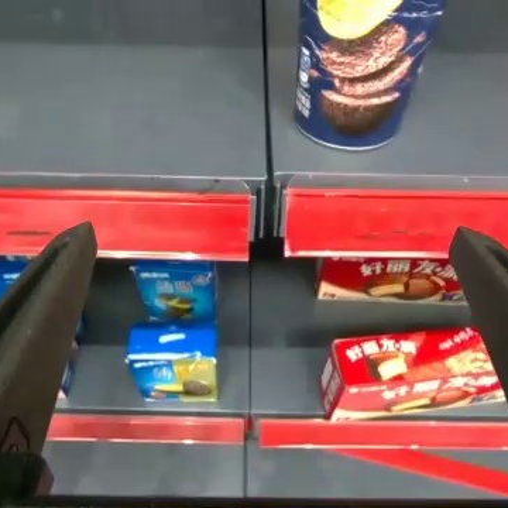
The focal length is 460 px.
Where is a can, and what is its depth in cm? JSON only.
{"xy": [366, 37], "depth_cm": 21.4}
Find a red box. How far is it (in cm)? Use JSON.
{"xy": [397, 373], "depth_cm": 47.8}
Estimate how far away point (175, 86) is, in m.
0.310
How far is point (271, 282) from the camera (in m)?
0.651
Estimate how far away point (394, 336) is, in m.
0.498
